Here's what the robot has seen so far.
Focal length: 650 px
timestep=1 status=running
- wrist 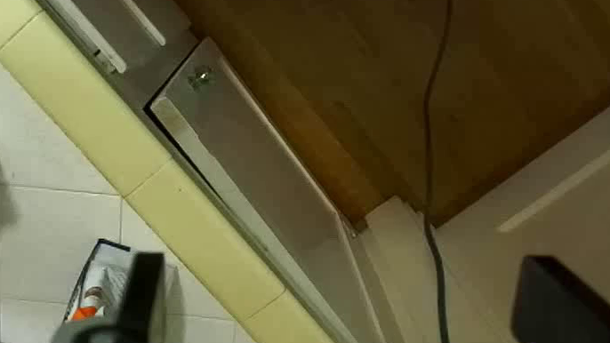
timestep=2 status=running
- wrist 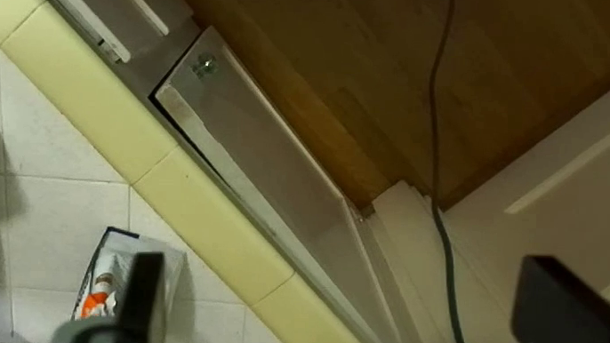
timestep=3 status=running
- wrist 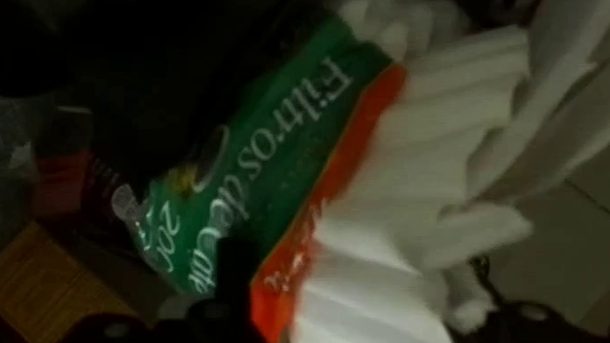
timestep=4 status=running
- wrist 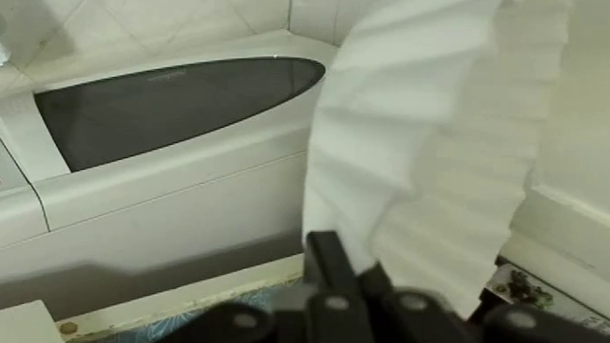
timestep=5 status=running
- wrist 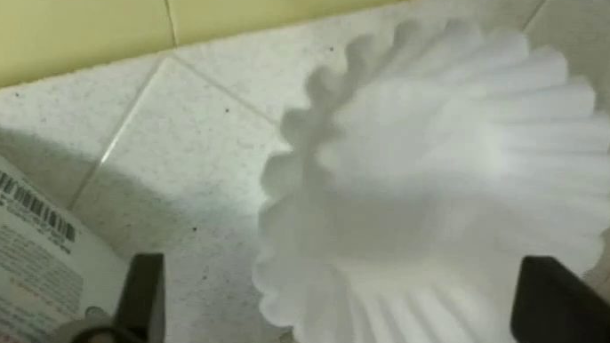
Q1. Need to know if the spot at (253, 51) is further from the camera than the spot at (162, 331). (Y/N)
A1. Y

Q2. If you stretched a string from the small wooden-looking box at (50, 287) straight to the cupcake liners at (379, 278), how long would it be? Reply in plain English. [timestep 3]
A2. Straight line: 24 cm.

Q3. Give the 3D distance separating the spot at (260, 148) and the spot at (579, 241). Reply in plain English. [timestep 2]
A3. 55 cm

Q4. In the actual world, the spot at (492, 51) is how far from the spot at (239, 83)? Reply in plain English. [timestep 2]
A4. Around 59 cm.

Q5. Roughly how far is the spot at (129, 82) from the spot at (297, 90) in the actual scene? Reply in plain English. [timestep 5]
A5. They're about 6 cm apart.

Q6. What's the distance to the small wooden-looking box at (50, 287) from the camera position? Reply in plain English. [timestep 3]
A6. About 33 cm from the camera.

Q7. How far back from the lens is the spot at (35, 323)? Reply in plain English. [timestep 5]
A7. Approximately 16 cm.

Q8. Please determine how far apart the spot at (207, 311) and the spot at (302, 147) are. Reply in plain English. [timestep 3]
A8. Looks like 5 cm.

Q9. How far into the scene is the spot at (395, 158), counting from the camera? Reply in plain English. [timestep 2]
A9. Looks like 154 cm.

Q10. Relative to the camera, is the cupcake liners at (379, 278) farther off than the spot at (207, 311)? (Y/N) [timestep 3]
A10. Y

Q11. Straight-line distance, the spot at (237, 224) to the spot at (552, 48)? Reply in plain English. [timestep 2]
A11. Straight line: 114 cm.

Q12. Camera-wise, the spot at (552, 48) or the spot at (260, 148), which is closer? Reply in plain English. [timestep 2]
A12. the spot at (260, 148)

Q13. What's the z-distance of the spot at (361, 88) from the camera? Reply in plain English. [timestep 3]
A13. It's 16 cm away.

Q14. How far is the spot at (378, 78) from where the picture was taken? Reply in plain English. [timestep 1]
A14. Roughly 148 cm.

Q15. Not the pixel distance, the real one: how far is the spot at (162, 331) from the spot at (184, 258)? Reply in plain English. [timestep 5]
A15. They're about 11 cm apart.

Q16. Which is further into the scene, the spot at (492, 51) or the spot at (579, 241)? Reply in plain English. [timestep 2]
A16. It would be the spot at (492, 51).

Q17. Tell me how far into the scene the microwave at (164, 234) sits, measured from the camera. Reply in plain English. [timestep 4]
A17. The camera is 52 cm from the microwave at (164, 234).

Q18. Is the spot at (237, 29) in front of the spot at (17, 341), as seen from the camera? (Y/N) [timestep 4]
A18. N

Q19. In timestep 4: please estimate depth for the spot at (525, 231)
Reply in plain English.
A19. About 57 cm.

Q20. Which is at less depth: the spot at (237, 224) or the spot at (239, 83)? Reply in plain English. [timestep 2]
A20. The spot at (237, 224) is nearer.

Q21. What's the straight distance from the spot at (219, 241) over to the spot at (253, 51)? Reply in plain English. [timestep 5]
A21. It comes to 8 cm.

